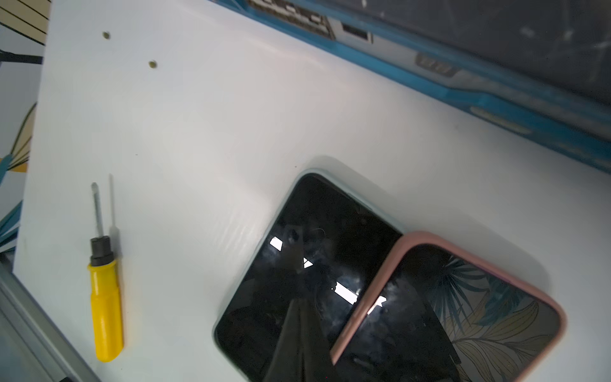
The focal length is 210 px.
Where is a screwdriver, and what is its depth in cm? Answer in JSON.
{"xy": [102, 265], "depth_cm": 19.1}
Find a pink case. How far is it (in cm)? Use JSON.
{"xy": [412, 239], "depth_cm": 10.4}
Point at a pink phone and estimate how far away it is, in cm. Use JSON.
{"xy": [446, 320], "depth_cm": 10.6}
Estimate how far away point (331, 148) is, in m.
0.127
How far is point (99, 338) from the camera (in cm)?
19.7
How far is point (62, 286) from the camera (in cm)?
23.9
